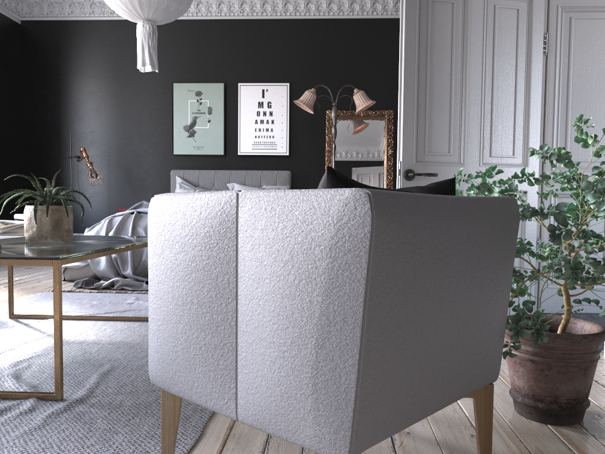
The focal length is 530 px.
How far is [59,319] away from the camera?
2.04 m

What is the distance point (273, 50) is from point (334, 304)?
7389mm

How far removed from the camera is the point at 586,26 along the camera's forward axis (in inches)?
150

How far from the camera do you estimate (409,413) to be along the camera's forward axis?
1.18 metres

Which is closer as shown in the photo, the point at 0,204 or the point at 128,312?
the point at 128,312

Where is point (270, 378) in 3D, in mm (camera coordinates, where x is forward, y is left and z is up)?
(1167, 71, -334)

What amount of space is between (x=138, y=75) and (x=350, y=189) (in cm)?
774

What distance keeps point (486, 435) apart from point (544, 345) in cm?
47

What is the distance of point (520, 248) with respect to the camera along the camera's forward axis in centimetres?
178

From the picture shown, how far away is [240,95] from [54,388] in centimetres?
627

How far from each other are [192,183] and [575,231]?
6.59m

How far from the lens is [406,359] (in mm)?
1114

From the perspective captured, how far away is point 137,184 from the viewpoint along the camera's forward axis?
26.5 ft

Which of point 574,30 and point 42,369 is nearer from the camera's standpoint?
point 42,369

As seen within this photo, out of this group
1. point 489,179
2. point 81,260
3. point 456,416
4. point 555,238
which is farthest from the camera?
point 489,179

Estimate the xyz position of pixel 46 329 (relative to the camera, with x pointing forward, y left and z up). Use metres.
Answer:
(3.22, 1.55, -0.62)

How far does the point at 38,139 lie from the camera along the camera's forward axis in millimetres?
8135

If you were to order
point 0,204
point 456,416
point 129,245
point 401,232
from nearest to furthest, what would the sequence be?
1. point 401,232
2. point 456,416
3. point 129,245
4. point 0,204

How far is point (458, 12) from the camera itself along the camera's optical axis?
3631 millimetres

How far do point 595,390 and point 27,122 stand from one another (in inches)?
328

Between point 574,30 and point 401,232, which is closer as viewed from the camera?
point 401,232

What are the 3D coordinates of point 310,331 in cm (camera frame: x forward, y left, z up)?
(109, -2, -21)

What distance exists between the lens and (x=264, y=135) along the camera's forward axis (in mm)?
7897
